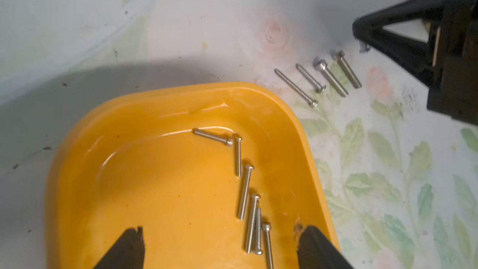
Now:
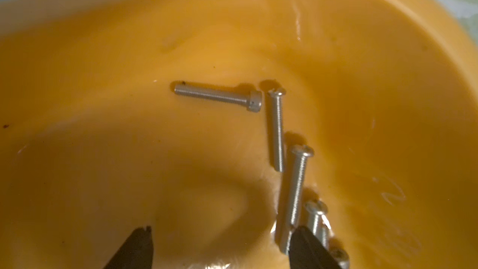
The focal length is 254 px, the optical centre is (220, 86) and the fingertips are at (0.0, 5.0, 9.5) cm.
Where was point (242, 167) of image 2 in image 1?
[222, 174]
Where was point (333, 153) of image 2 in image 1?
[263, 169]
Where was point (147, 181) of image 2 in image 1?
[176, 175]
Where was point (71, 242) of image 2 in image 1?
[131, 204]
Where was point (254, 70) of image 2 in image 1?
[230, 127]
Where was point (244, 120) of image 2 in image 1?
[224, 150]
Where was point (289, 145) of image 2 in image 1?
[244, 164]
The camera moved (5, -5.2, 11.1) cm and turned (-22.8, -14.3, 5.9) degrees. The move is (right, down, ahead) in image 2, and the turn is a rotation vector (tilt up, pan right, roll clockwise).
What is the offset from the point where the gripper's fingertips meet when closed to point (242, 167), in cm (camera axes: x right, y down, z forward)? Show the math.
In image 1: (222, 174)
Lens distortion: small
Corrected for the turn = (222, 174) rotated by (22.8, 14.3, -5.9) degrees = (290, 67)
Shift in y = 67 - 167 = -100 px
Pixels from centre = 67 - 86 = -19 px
Depth = (focal length * move down - pixels from centre * move ahead) / shift = (254 * (-5.2) - (-19) * 11.1) / (-100) = (-1320.8 - (-210.9)) / (-100) = -1109.9 / (-100) = 11.1 cm
Right of the camera ~ 1.0 cm
Down from the camera ~ 3.3 cm
From the fingertips = (right, down, depth) - fingertips = (1.0, 3.3, 11.1) - (0.0, 5.0, 9.5) = (1.0, -1.7, 1.6) cm
Is that point where the fingertips would close? no
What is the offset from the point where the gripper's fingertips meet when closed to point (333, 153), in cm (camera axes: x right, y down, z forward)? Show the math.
In image 1: (263, 169)
Lens distortion: small
Corrected for the turn = (263, 169) rotated by (22.8, 14.3, -5.9) degrees = (333, 59)
Shift in y = 59 - 153 = -94 px
Pixels from centre = 59 - 86 = -27 px
Depth = (focal length * move down - pixels from centre * move ahead) / shift = (254 * (-5.2) - (-27) * 11.1) / (-94) = (-1320.8 - (-299.7)) / (-94) = -1021.1 / (-94) = 10.9 cm
Right of the camera ~ 4.9 cm
Down from the camera ~ 2.7 cm
From the fingertips = (right, down, depth) - fingertips = (4.9, 2.7, 10.9) - (0.0, 5.0, 9.5) = (4.9, -2.3, 1.4) cm
Is that point where the fingertips would close? no
